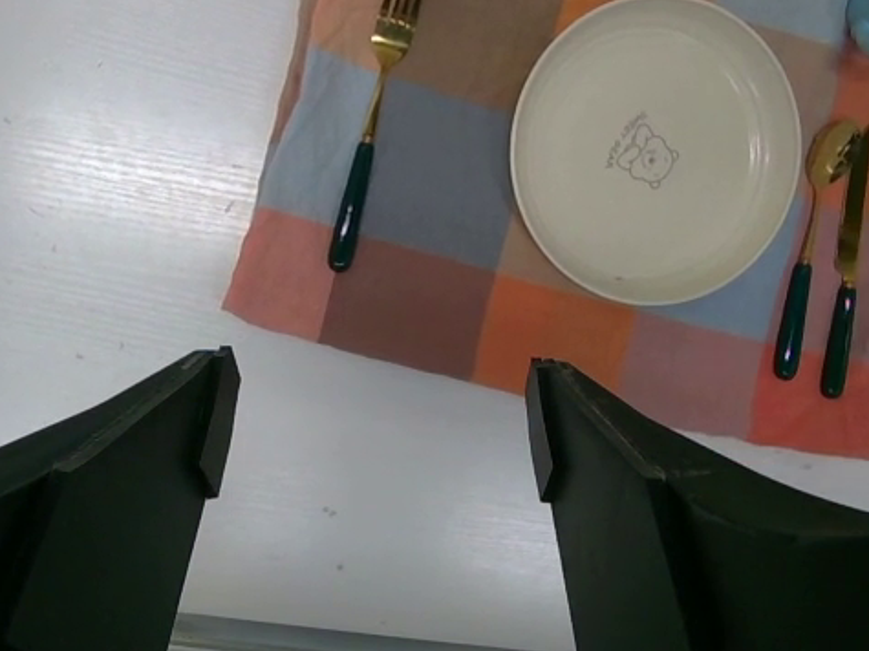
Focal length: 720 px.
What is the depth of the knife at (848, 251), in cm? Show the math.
Physical span ≈ 18.8 cm
Edges: (831, 398), (863, 133)
Span in pixels = √((863 - 831)² + (398 - 133)²) = 267 px
Depth = focal length · physical span / span in pixels = 720 · 18.8 / 267 = 50.7 cm
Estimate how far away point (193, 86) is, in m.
0.44
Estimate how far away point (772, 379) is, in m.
0.51
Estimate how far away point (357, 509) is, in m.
0.49
